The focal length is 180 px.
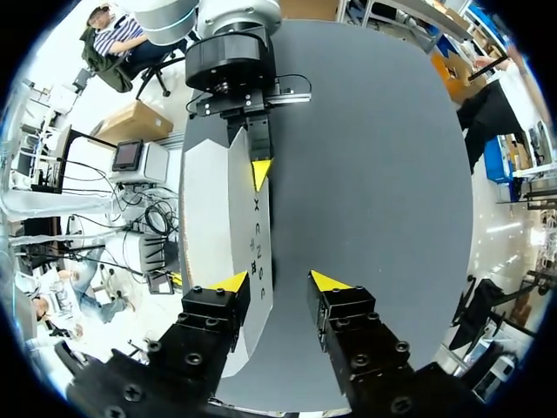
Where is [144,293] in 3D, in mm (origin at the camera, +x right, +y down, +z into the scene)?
(-1151, 706, 1114)

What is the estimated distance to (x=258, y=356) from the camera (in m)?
0.300

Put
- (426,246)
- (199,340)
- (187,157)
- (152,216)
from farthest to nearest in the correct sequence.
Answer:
1. (152,216)
2. (426,246)
3. (187,157)
4. (199,340)

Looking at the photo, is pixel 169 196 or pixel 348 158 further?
pixel 169 196

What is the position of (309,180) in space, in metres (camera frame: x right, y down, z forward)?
(0.048, -0.048, 0.302)

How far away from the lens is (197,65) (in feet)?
0.307

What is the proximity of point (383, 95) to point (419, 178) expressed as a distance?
0.635ft

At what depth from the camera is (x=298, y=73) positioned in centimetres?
30.8

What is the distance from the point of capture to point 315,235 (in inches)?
11.77

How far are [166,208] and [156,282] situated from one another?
582 mm

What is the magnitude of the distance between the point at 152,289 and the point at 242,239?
140.9 centimetres

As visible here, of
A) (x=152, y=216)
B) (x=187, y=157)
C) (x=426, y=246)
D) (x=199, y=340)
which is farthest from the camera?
(x=152, y=216)

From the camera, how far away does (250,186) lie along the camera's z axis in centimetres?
18.6

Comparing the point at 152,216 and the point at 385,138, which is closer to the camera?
the point at 385,138

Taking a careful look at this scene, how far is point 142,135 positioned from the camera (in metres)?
0.931

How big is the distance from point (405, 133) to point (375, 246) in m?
0.240

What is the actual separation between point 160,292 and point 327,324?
143.9 cm

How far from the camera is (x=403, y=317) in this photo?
0.281m

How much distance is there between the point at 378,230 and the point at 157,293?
1.451 metres

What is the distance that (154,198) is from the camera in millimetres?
976

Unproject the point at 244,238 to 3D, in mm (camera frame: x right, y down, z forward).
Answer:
(-34, 27, 169)

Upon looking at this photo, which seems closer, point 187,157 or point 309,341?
point 187,157

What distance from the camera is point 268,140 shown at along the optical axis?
0.180 meters
